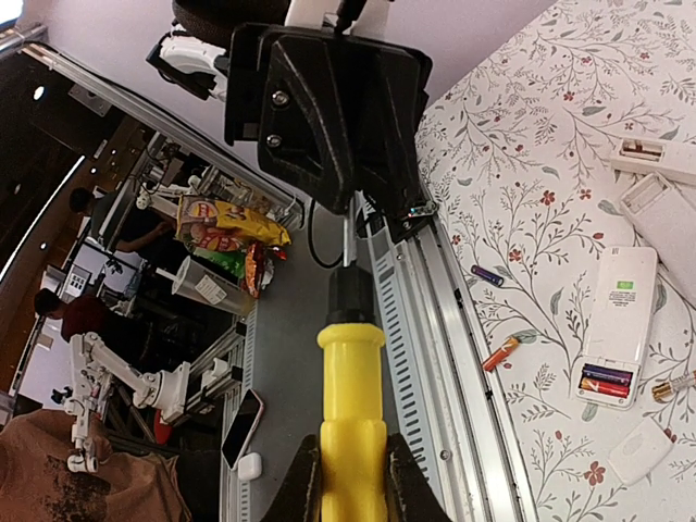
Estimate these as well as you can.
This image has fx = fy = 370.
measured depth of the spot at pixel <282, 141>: 16.2 cm.
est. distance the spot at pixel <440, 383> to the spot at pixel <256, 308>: 53.3 cm.
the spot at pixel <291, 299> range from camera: 69.8 cm.
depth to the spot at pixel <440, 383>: 37.2 cm.
